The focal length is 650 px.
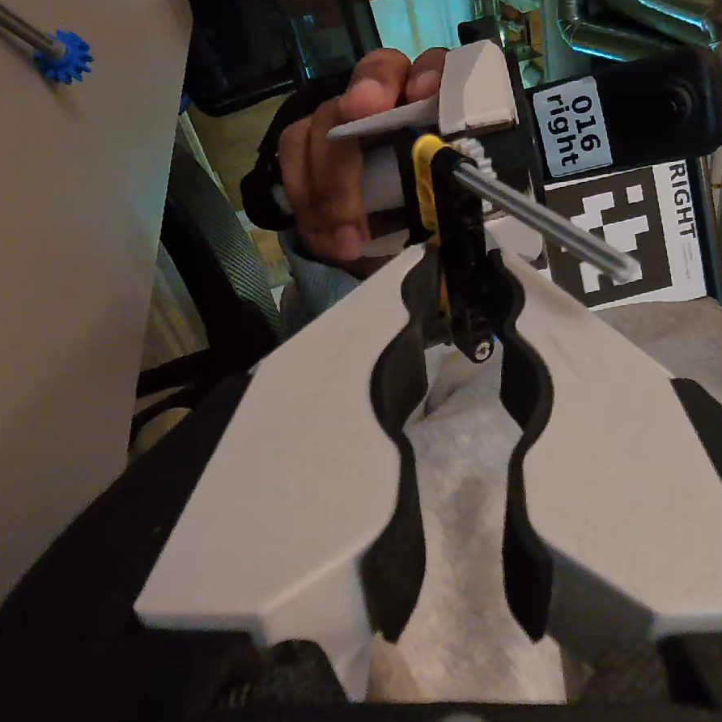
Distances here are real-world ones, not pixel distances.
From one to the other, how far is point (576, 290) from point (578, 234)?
0.691 metres

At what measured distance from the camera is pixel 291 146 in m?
0.254

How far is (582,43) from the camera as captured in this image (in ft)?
12.104

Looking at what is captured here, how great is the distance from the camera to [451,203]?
13.3 cm

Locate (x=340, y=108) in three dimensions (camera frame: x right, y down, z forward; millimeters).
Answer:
(-4, -86, 217)

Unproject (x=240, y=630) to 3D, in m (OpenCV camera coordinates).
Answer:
(-0.010, 0.025, 0.069)

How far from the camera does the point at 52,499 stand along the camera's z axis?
133mm

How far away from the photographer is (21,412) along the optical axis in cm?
13.1

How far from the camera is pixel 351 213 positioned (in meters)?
0.248

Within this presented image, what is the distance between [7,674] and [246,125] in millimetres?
4605

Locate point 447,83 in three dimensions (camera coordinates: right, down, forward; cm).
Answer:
(2.4, -7.3, 16.2)

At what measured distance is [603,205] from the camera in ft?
2.416

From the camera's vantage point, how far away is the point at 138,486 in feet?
0.277

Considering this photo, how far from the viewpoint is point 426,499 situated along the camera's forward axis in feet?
0.914
